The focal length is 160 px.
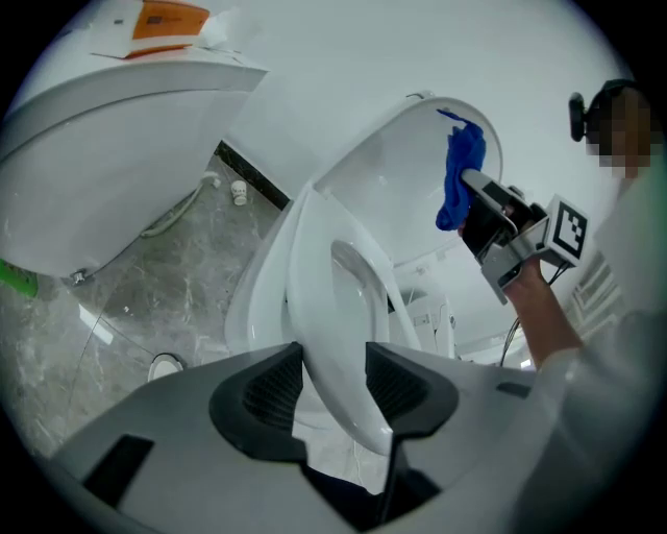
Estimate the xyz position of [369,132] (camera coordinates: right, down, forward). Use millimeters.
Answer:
(68, -241, 228)

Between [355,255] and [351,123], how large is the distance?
53.7 centimetres

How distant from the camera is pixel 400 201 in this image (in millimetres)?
328

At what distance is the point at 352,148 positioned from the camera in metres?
0.252

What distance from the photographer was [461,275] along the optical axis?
0.958 meters

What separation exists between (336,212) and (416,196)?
0.187m

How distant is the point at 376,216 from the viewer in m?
0.363

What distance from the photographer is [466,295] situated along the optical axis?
1113 millimetres

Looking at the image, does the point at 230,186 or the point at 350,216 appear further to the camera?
the point at 230,186

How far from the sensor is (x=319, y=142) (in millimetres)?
548

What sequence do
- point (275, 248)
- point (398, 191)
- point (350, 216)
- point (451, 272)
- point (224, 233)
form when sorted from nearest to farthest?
1. point (275, 248)
2. point (398, 191)
3. point (350, 216)
4. point (224, 233)
5. point (451, 272)

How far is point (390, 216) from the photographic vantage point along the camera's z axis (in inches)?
14.14

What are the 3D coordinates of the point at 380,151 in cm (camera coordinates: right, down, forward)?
(9.3, -21.8, 25.2)

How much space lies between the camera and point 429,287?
109.2 centimetres

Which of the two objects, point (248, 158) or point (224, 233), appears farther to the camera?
point (248, 158)

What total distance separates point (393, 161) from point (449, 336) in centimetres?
94.9

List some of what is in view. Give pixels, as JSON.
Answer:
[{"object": "seat", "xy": [313, 313]}]

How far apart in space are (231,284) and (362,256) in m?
0.458
